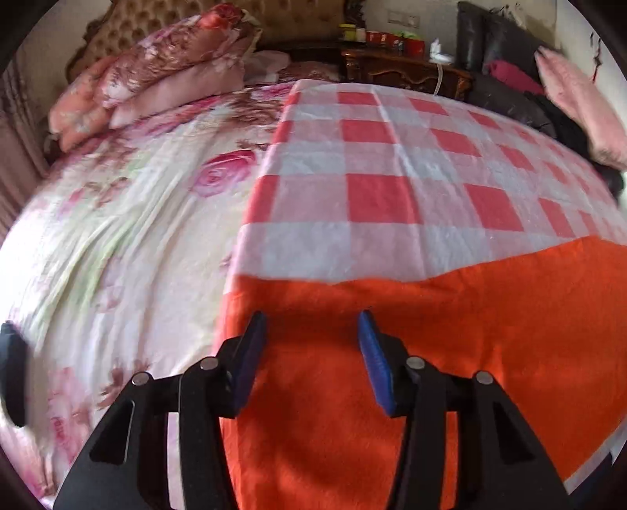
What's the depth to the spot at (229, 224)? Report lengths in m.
about 0.342 m
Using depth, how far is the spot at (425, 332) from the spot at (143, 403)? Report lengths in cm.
about 13.5 cm
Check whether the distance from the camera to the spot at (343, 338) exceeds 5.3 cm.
yep
